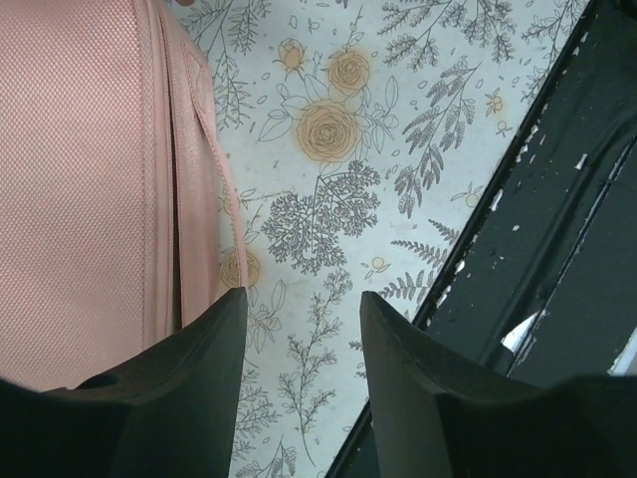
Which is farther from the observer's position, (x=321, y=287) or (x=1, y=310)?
(x=321, y=287)

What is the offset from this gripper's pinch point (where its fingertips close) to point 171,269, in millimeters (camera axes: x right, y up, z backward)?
(-61, 7, -40)

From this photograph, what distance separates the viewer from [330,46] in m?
0.278

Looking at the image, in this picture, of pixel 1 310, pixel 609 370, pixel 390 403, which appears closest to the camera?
pixel 390 403

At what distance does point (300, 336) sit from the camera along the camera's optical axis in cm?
27.9

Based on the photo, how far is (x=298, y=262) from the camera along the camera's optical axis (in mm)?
279

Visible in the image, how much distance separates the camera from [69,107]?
17.0cm

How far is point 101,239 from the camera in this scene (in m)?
0.175

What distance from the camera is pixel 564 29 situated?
278 mm

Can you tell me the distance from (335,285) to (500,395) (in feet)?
0.712

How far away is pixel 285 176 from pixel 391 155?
7.0 centimetres

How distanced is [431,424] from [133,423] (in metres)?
0.041

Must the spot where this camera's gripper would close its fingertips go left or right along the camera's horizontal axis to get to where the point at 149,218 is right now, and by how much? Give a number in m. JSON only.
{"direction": "left", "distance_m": 0.065}

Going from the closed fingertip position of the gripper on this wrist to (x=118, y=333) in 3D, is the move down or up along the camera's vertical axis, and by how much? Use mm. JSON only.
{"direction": "down", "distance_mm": 20}

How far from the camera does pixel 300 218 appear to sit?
0.279 meters

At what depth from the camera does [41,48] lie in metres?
0.167

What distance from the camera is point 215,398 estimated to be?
95mm

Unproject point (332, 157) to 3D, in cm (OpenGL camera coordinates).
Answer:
(0.9, 5.3, -27.8)

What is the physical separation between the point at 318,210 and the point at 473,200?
101 mm

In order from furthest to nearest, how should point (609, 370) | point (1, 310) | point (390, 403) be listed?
point (609, 370) → point (1, 310) → point (390, 403)

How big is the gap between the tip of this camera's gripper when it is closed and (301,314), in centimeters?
13.3

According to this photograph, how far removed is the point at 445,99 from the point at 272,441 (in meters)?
0.251

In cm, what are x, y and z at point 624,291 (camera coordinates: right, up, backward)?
(19.6, -3.4, -27.5)

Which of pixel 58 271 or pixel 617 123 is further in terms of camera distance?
pixel 617 123

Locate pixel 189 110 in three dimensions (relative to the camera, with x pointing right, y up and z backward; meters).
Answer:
(-0.058, 0.058, -0.193)

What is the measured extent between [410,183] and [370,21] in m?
0.108

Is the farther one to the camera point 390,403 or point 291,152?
point 291,152
